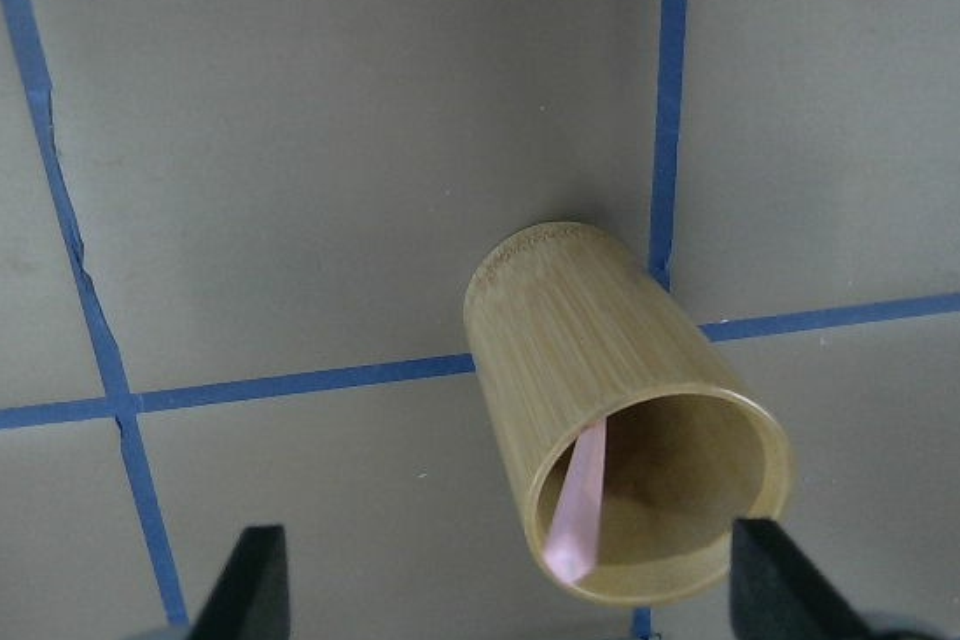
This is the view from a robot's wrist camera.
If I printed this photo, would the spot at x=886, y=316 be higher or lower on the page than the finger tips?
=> higher
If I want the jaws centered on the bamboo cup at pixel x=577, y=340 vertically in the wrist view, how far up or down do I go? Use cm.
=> 2.2 cm up
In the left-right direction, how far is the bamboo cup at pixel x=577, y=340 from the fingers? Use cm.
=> 3.0 cm to the right
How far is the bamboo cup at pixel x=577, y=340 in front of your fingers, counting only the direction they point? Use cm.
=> 10.1 cm
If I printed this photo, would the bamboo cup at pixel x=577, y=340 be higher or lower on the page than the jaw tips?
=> higher
